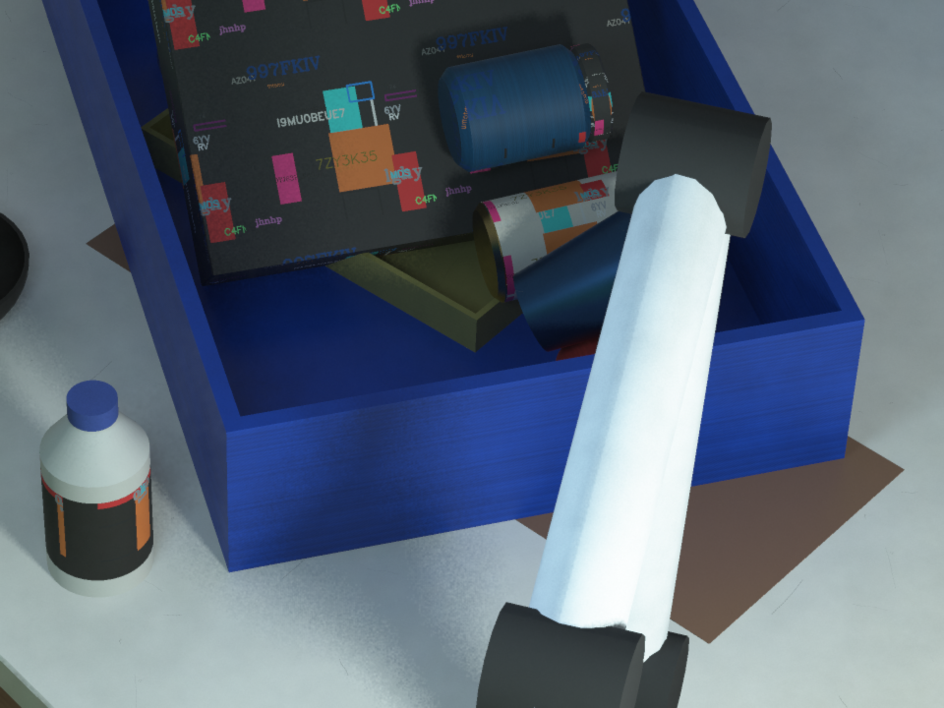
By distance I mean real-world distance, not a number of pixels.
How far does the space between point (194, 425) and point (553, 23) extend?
38.2 cm

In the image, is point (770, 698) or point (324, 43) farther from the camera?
point (324, 43)

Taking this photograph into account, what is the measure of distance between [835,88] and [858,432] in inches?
13.69

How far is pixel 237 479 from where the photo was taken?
2.127 m

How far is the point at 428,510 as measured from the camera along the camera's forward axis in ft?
7.197

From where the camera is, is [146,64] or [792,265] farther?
[146,64]

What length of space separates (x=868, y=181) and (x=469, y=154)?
324 mm

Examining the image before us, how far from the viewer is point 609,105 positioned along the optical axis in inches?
90.81

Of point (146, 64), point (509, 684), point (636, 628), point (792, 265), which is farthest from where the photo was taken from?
point (146, 64)

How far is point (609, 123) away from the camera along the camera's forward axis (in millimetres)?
2314

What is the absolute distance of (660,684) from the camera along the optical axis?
1870 mm

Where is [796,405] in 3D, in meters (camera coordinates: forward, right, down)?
(2.224, 0.202, 0.032)

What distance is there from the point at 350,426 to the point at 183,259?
16.8 centimetres

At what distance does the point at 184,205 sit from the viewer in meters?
2.421

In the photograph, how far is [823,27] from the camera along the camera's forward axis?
2592 mm

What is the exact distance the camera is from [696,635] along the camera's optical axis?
2.156 metres

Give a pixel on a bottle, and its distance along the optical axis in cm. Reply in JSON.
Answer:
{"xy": [96, 496], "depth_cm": 210.3}

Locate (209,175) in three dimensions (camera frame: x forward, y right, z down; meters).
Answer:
(2.316, -0.169, -0.115)
